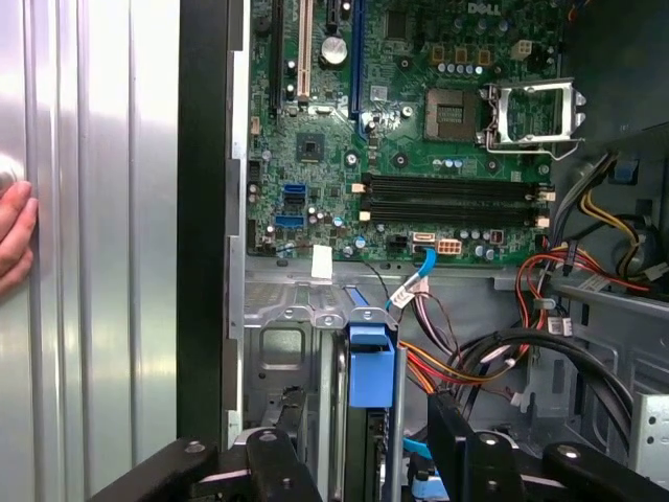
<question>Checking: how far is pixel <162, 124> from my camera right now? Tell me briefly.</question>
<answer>Depth: 33.5 centimetres.</answer>
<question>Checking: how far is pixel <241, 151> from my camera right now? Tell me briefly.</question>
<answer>Depth: 17.6 centimetres.</answer>
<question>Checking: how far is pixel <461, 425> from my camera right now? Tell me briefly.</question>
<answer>Depth: 11.5 centimetres.</answer>
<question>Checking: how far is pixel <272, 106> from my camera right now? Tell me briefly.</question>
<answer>Depth: 31.9 centimetres.</answer>
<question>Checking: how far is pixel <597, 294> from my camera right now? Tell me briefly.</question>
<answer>Depth: 27.5 centimetres.</answer>
